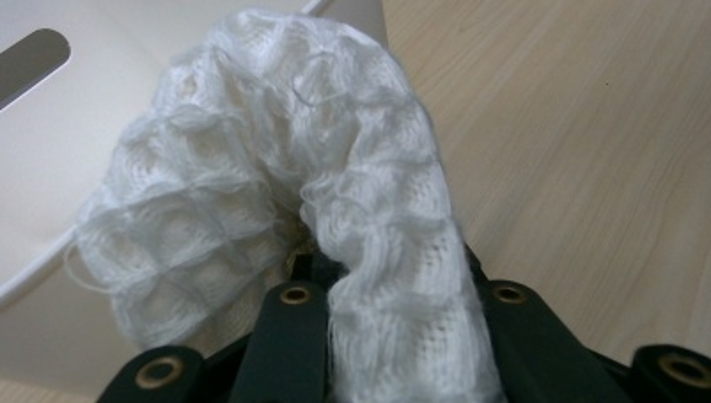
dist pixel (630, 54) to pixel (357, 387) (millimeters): 310
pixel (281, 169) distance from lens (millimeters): 85
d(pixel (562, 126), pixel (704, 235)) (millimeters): 94
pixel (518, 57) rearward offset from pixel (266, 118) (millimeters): 212
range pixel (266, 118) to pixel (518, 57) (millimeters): 271
